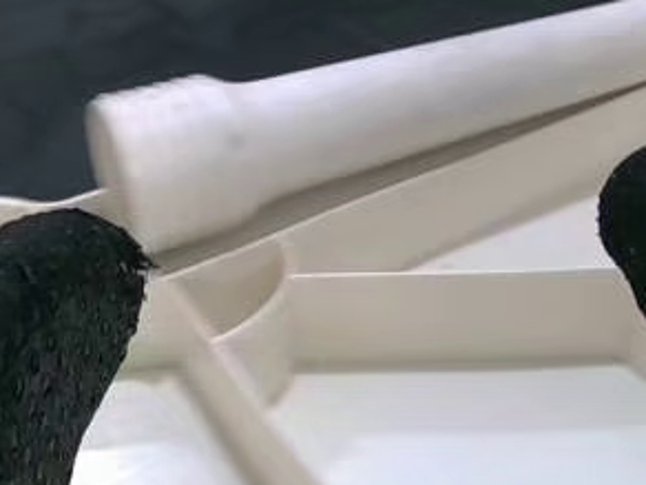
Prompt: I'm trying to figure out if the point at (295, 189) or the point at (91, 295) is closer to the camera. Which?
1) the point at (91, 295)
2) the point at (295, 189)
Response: 1

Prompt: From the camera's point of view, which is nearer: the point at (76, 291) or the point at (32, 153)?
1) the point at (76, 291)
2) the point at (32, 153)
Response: 1

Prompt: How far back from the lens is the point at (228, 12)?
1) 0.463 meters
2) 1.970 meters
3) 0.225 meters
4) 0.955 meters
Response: 1

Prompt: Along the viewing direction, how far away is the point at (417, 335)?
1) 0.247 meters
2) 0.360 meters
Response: 1

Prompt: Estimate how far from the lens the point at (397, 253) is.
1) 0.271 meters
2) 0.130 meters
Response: 1

